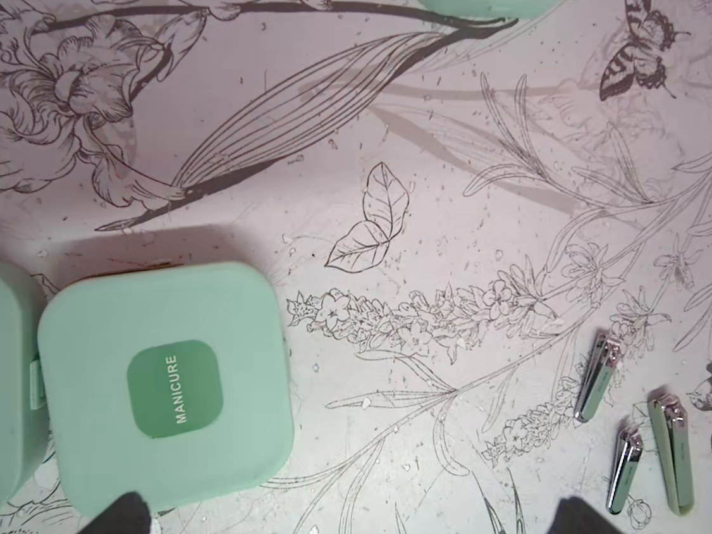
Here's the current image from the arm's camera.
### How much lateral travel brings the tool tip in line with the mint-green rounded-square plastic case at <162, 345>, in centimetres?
Roughly 9.0 centimetres left.

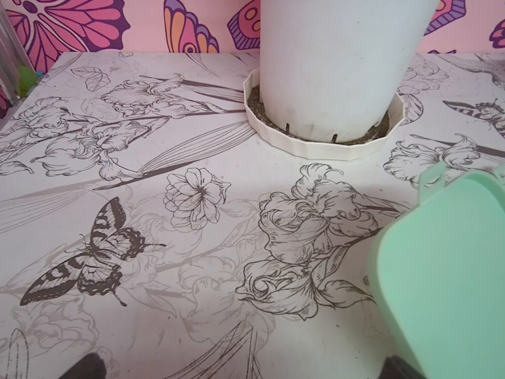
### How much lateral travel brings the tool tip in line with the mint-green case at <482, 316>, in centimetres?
Roughly 12.0 centimetres right.

